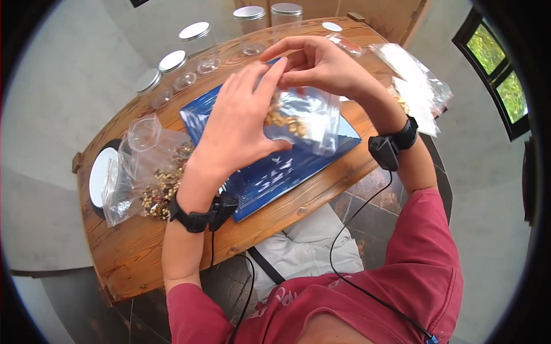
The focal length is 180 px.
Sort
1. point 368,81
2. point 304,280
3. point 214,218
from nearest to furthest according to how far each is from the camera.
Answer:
point 368,81
point 214,218
point 304,280

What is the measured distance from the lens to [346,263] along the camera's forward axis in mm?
396

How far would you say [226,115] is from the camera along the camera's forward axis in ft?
0.636

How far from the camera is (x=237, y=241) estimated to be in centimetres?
33.4

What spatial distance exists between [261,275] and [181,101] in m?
0.527

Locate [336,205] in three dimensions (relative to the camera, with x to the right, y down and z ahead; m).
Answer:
(0.443, 0.155, 1.052)

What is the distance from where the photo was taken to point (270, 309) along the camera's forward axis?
22.5 centimetres

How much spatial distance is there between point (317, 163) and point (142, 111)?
1.767 feet

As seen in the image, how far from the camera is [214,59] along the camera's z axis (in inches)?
17.41

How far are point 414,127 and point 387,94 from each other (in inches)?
2.89

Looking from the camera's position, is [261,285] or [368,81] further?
[261,285]

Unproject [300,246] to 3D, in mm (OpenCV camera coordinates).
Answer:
(90, 171, 431)

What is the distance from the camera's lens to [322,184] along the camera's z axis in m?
0.346

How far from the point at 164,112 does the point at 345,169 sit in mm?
501

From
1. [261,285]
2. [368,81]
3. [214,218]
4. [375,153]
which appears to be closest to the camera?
[368,81]

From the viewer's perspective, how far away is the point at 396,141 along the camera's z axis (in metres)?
0.206

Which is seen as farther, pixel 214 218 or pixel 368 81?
pixel 214 218

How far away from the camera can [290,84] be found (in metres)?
0.203

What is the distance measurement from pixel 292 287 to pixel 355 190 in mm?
943

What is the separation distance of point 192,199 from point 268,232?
17.9 cm

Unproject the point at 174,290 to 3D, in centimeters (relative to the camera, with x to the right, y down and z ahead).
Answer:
(-15.0, 18.0, 21.9)

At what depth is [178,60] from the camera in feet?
1.106
